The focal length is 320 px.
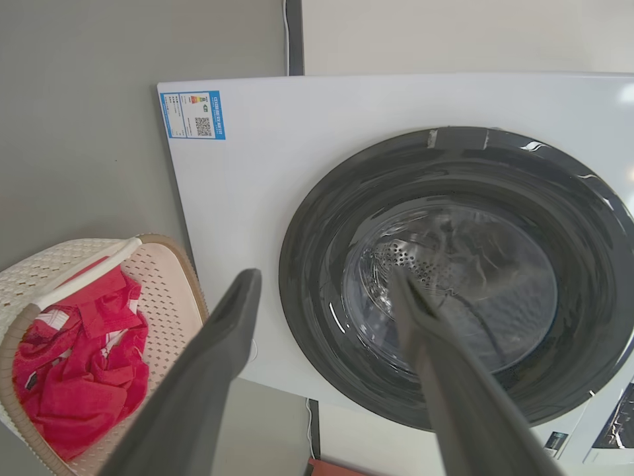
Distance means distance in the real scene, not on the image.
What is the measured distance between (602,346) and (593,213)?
0.172 meters

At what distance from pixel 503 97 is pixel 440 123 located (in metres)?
0.069

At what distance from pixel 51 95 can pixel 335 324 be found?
1.599 feet

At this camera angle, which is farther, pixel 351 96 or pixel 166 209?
pixel 166 209

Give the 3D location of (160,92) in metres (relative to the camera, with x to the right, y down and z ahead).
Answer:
(-0.223, -0.208, 0.472)

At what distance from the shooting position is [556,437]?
1.516 feet

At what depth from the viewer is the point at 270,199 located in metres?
0.485

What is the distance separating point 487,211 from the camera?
389mm

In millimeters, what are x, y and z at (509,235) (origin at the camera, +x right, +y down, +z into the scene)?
(243, -3, 396)

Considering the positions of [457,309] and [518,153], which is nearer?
[518,153]

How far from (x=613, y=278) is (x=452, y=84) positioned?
29.1 cm

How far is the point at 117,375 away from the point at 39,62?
1.287 feet

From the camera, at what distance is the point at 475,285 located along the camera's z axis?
0.456 meters

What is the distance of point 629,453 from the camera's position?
1.437ft

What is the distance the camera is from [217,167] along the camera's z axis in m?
0.491

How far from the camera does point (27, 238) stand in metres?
0.370

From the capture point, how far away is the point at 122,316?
445 mm

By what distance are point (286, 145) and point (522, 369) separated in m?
0.454

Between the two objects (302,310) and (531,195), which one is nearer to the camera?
(531,195)

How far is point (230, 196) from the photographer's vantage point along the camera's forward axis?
0.505 m

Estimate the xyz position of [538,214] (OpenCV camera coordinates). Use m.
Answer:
(0.260, -0.028, 0.366)
